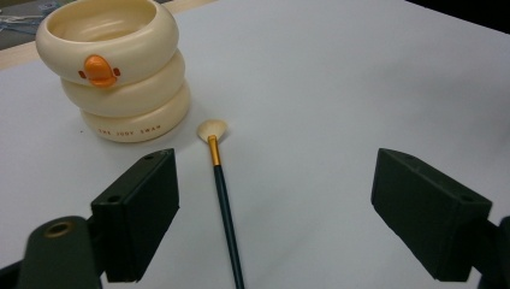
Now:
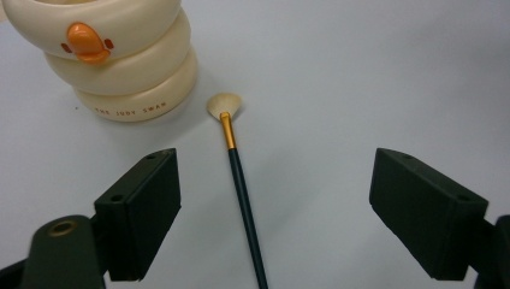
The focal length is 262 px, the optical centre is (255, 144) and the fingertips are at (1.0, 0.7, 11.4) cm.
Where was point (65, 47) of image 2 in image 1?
[81, 74]
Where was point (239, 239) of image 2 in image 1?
[220, 246]
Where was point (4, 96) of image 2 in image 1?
[17, 121]
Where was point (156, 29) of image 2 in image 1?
[156, 63]
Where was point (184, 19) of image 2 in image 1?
[180, 57]
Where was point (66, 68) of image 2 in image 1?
[78, 92]
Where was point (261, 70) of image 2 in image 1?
[247, 102]
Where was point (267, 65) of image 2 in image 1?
[252, 98]
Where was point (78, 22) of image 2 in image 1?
[94, 54]
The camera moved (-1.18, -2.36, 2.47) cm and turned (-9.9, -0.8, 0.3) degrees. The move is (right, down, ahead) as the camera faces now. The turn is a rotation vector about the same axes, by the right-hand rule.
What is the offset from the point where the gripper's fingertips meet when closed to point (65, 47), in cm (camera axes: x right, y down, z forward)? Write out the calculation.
Same point in image 1: (81, 74)
Lens distortion: small
Corrected for the turn = (81, 74) rotated by (9.9, 0.8, -0.3) degrees = (75, 25)
Disparity in y = 25 - 47 = -22 px
Pixels from centre = 25 - 144 = -119 px
Depth = (focal length * move down - pixels from centre * move ahead) / disparity = (262 * (-2.36) - (-119) * 2.47) / (-22) = (-618.32 - (-293.93)) / (-22) = -324.39 / (-22) = 14.7 cm
Right of the camera: about -10.8 cm
Down from the camera: about -5.5 cm
Offset = (right, down, depth) - fingertips = (-10.8, -5.5, 14.7) - (1.0, 0.7, 11.4) = (-11.8, -6.2, 3.3) cm
If I closed now, would that point be between the fingertips? no
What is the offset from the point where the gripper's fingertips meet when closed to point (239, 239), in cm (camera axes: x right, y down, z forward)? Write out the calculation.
Same point in image 1: (220, 246)
Lens distortion: small
Corrected for the turn = (220, 246) rotated by (9.9, 0.8, -0.3) degrees = (226, 197)
Disparity in y = 197 - 239 = -42 px
Pixels from centre = 197 - 144 = 53 px
Depth = (focal length * move down - pixels from centre * move ahead) / disparity = (262 * (-2.36) - 53 * 2.47) / (-42) = (-618.32 - 130.91) / (-42) = -749.23 / (-42) = 17.8 cm
Right of the camera = (x - centre x) * depth / focal length = (239 - 255) * 17.8 / 262 = -1.1 cm
Down from the camera = (y - centre y) * depth / focal length = (239 - 144) * 17.8 / 262 = 6.5 cm
Offset = (right, down, depth) - fingertips = (-1.1, 6.5, 17.8) - (1.0, 0.7, 11.4) = (-2.1, 5.8, 6.4) cm
If I closed now, would that point be between the fingertips? no
